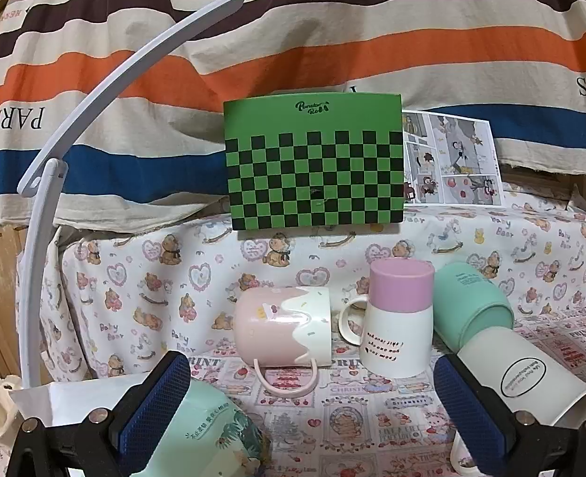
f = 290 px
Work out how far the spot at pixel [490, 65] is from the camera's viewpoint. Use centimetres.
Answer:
33.6
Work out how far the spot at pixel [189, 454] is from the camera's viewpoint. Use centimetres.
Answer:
13.0
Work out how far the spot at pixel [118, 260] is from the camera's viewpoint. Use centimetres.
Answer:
33.2
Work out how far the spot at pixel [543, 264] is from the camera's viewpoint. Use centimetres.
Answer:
29.9
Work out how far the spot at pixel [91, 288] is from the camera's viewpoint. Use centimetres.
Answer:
33.3
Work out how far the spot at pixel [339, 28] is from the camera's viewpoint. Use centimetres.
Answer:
32.0
